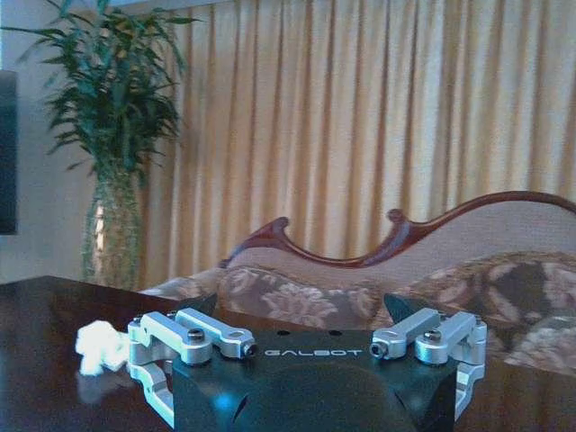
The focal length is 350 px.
what depth is the point at 22,134 at
I need it in cm.
230cm
Need the farther of the point at 63,410 and the scrap at 102,346 from the camera.
the scrap at 102,346
From this vantage point, how far off is the point at 214,181, in cm?
256cm
Which one is more distant from the lens: the point at 112,339 or the point at 552,36?
the point at 552,36
Camera distance of the point at 143,269, in cm?
278cm
Camera-to-point at 85,332 range, in cm?
40cm
